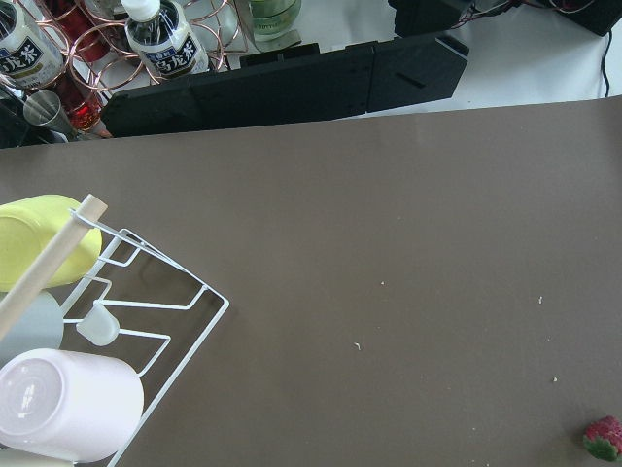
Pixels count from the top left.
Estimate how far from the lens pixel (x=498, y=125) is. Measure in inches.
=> 18.3
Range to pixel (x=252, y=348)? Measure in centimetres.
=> 42.1
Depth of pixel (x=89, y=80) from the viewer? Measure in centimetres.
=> 57.6
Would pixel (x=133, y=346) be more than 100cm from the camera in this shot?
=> No.
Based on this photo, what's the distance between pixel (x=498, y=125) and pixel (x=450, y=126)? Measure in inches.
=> 1.9
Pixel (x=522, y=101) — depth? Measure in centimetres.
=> 58.2
